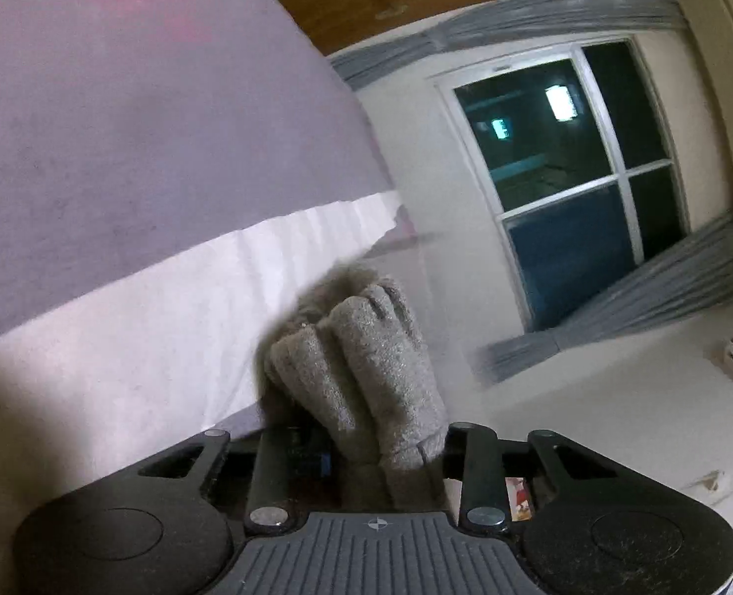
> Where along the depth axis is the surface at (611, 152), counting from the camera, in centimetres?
~170.9 centimetres.
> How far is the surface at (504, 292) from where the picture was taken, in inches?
~78.5 inches.
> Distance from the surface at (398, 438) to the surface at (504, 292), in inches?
~80.6 inches.
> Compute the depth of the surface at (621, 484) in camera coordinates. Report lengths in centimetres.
~5.8 centimetres.
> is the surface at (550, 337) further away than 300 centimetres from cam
No.
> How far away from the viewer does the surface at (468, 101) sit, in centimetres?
~169.8 centimetres.
